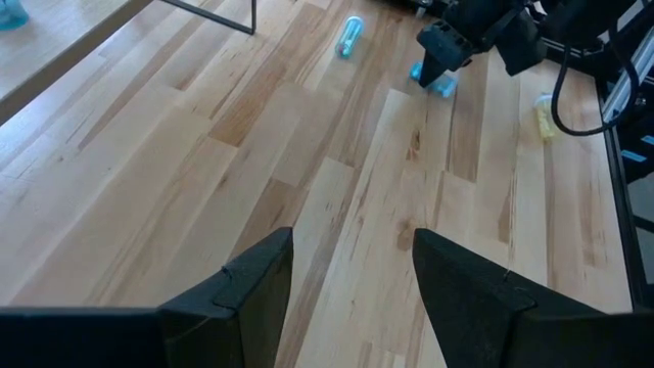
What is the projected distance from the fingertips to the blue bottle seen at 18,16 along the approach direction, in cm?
Around 12.1 cm
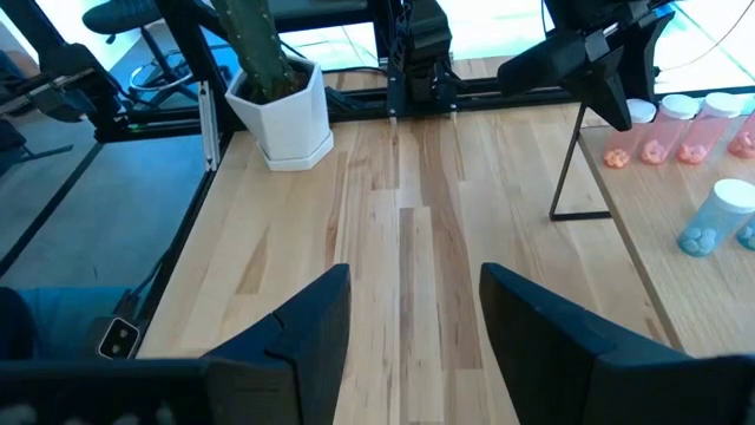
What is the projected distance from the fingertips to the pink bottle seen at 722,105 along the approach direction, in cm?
Around 23.0 cm
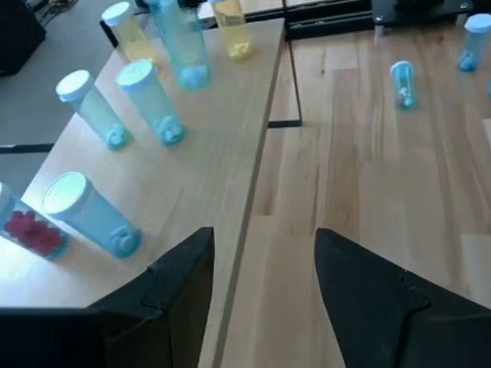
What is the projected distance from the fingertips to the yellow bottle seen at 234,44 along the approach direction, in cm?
Around 22.1 cm
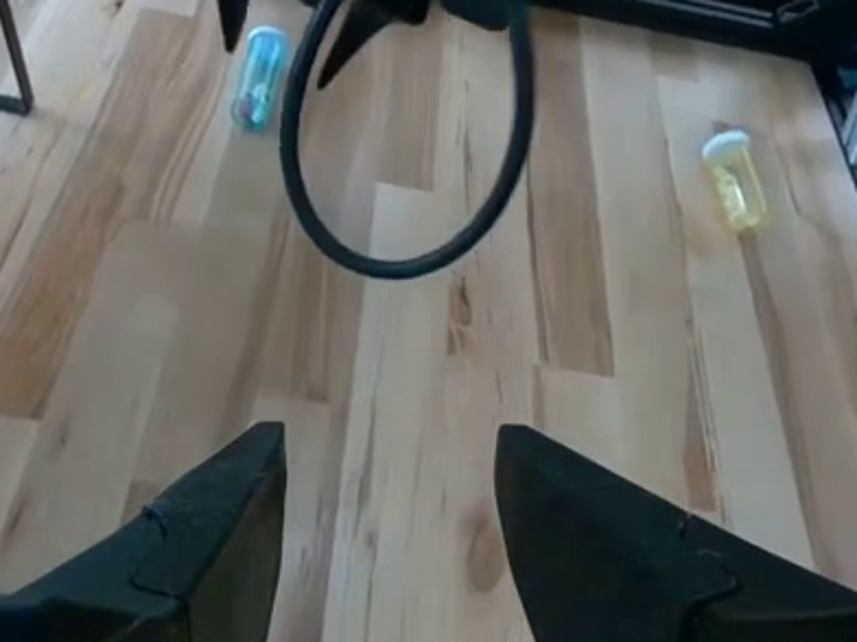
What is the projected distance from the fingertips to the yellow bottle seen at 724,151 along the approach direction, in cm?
Around 35.2 cm
